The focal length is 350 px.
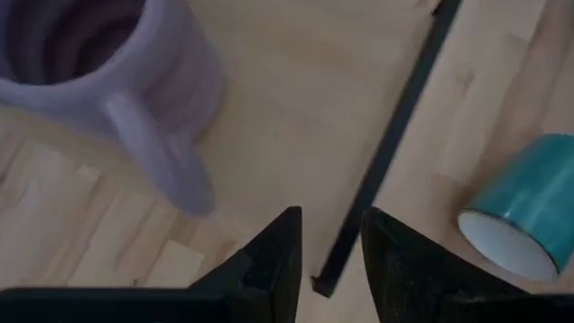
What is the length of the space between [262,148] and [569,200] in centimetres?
26.4

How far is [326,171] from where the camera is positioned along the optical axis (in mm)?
226

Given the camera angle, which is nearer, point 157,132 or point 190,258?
point 157,132

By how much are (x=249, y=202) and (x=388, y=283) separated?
151 millimetres

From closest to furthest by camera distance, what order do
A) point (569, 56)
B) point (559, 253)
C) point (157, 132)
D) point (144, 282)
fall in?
point (157, 132) < point (559, 253) < point (144, 282) < point (569, 56)

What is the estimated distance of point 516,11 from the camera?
39.3 centimetres

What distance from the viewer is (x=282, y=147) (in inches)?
9.00

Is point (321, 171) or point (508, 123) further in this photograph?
point (508, 123)

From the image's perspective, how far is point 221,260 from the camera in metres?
0.36

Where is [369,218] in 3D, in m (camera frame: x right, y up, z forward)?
(0.023, -0.016, 0.097)

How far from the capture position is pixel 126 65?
130mm

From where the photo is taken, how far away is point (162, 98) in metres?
0.16

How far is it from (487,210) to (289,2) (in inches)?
9.45

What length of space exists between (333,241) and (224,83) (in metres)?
0.13

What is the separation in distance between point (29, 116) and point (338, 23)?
0.700ft

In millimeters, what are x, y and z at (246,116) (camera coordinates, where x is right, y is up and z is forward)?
(-26, 30, 232)

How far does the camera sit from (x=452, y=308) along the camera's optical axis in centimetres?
5.5

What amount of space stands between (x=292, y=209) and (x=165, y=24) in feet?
0.29

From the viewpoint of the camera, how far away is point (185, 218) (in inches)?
14.46

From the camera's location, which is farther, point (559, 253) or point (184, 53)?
point (559, 253)

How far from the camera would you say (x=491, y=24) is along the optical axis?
391 mm

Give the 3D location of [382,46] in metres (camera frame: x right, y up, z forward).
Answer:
(0.066, 0.079, 0.237)

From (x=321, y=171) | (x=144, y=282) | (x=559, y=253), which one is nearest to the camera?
(x=321, y=171)
